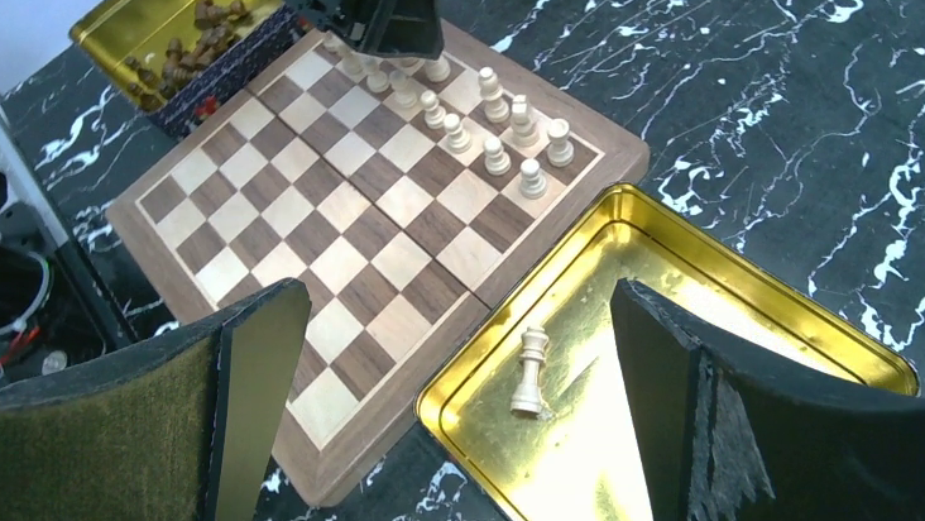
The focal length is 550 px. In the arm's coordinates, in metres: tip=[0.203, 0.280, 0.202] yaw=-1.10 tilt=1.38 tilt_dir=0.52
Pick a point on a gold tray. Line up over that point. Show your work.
Gold tray: at (556, 464)
Where the gripper would land: (539, 408)
Gap right in the picture ≈ 0.007 m
Gap up in the picture ≈ -0.027 m
Picture right, in the arm's axes = (cos(yaw), sin(yaw)) = (cos(-1.10), sin(-1.10)) = (0.454, -0.891)
Picture up, in the arm's axes = (-sin(yaw), cos(yaw)) = (0.891, 0.454)
Move = gap right × picture right + gap up × picture up = 0.007 × (0.454, -0.891) + (-0.027) × (0.891, 0.454) = (-0.021, -0.018) m
New position = tip + move = (0.203, 0.280) + (-0.021, -0.018) = (0.182, 0.262) m
Length of the move = √((-0.021)² + (-0.018)²) = 0.028 m
Lined up to begin with (within 0.02 m)? 0.028 ≥ 0.02, so no
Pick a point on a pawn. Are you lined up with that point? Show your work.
Pawn: at (497, 158)
Where the gripper would land: (539, 408)
Gap right in the picture ≈ -0.015 m
Gap up in the picture ≈ 0.148 m
Picture right, in the arm's axes = (cos(yaw), sin(yaw)) = (cos(-1.10), sin(-1.10)) = (0.454, -0.891)
Picture up, in the arm's axes = (-sin(yaw), cos(yaw)) = (0.891, 0.454)
Move = gap right × picture right + gap up × picture up = -0.015 × (0.454, -0.891) + 0.148 × (0.891, 0.454) = (0.125, 0.081) m
New position = tip + move = (0.203, 0.280) + (0.125, 0.081) = (0.328, 0.361) m
Length of the move = √(0.125² + 0.081²) = 0.149 m
Lined up (within 0.02 m)? 0.149 ≥ 0.02, so no
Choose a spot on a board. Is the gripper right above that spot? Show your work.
Board: at (315, 190)
Where the gripper would land: (539, 408)
Gap right in the picture ≈ -0.145 m
Gap up in the picture ≈ 0.149 m
Picture right, in the arm's axes = (cos(yaw), sin(yaw)) = (cos(-1.10), sin(-1.10)) = (0.454, -0.891)
Picture up, in the arm's axes = (-sin(yaw), cos(yaw)) = (0.891, 0.454)
Move = gap right × picture right + gap up × picture up = -0.145 × (0.454, -0.891) + 0.149 × (0.891, 0.454) = (0.067, 0.197) m
New position = tip + move = (0.203, 0.280) + (0.067, 0.197) = (0.270, 0.477) m
Length of the move = √(0.067² + 0.197²) = 0.208 m
Lined up (within 0.02 m)? 0.208 ≥ 0.02, so no
